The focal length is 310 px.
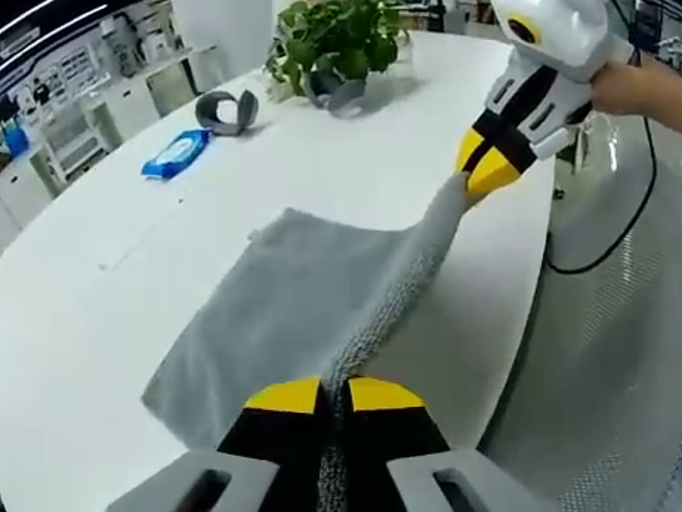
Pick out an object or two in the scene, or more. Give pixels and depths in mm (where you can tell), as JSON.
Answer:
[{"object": "mesh chair", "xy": [616, 378]}, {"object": "potted plant", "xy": [335, 33], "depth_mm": 593}, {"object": "headset", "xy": [227, 108]}, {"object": "wipes pack", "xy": [176, 148], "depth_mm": 647}, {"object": "towel", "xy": [290, 311], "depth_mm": 350}, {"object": "table", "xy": [77, 320]}]

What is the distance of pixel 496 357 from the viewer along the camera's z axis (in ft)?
0.924

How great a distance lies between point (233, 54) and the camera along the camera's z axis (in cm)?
250.4

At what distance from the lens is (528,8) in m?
0.119

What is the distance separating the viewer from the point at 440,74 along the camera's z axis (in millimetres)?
831

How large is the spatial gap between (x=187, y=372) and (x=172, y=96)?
12.922 feet

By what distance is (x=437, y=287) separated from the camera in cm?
34.8

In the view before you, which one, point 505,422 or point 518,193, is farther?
point 518,193

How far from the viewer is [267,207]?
483mm

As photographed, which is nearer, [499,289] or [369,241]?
[499,289]

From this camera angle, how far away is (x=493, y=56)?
3.233 ft

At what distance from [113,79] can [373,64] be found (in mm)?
3284

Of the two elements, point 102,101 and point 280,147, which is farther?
point 102,101

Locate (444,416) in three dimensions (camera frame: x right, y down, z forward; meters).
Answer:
(0.095, 0.151, 0.253)

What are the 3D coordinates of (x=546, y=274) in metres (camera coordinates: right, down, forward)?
(0.254, 0.027, 0.328)

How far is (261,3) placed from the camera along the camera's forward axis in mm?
2080

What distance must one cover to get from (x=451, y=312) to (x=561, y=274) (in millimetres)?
147

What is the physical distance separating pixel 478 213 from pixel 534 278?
130 mm
